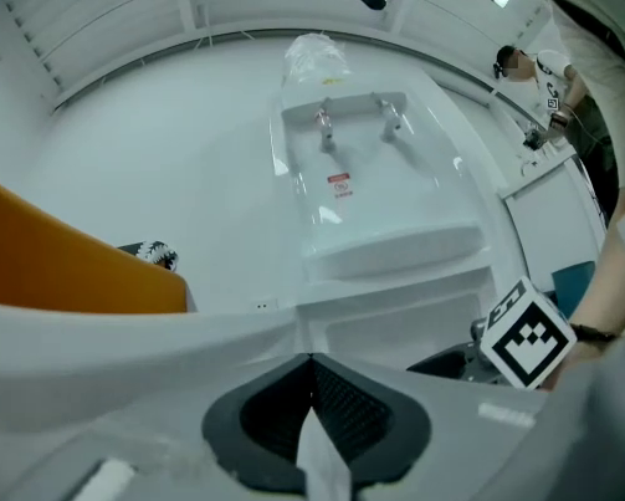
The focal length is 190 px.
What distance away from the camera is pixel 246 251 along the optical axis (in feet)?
1.761

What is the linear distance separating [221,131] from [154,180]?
358 millimetres

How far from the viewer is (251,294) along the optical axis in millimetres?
497

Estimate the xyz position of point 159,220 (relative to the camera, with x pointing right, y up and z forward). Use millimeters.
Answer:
(-547, 112, 555)

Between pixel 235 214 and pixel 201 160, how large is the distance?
31.7cm

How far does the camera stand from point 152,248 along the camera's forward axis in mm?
457

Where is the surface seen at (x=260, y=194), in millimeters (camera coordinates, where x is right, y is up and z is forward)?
(-174, 190, 605)

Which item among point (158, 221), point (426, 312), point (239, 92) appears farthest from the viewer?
point (239, 92)

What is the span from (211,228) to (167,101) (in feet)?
3.305

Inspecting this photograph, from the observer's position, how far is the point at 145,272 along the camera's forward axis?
12.33 inches

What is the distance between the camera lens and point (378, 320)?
0.455 metres

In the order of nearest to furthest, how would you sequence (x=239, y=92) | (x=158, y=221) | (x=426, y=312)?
1. (x=426, y=312)
2. (x=158, y=221)
3. (x=239, y=92)

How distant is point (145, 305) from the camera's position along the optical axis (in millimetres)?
293

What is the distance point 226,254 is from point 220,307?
0.159 m

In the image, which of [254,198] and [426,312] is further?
[254,198]

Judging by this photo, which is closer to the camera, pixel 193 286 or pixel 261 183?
pixel 193 286

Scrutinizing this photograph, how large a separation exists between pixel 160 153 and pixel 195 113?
28.7 cm

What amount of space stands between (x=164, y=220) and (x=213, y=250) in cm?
24.6

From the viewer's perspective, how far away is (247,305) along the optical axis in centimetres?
48.6

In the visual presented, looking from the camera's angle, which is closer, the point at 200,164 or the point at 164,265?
the point at 164,265

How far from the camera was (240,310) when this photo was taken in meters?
0.480

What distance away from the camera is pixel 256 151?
0.670m

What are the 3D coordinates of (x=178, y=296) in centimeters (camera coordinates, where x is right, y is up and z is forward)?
(-36.1, -12.3, 43.0)
